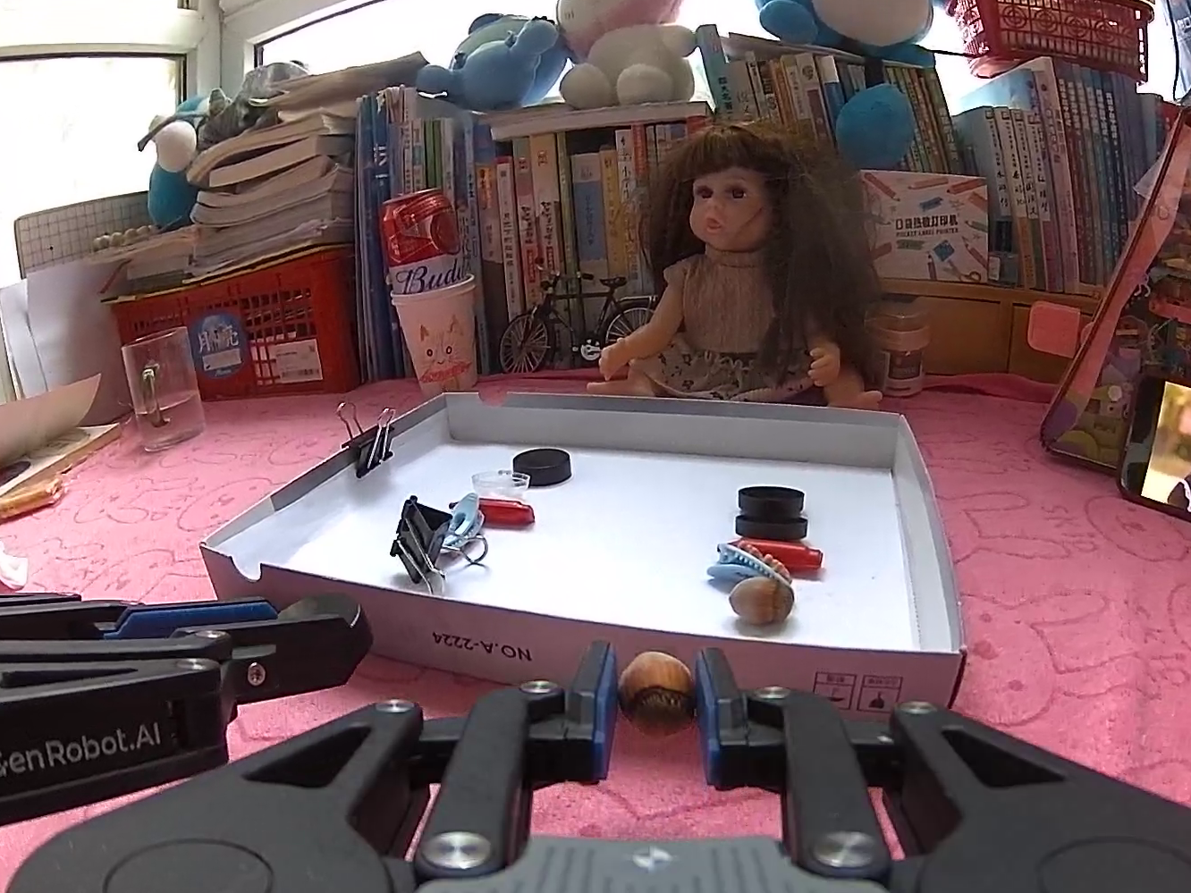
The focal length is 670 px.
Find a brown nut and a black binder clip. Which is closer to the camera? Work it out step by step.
Brown nut: pixel (654, 686), depth ≈ 12.1 cm
Black binder clip: pixel (372, 443), depth ≈ 36.1 cm
Comparison: 12.1 < 36.1
Closer to the camera: brown nut
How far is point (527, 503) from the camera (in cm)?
32.5
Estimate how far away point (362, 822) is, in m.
0.06
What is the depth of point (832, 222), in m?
0.43
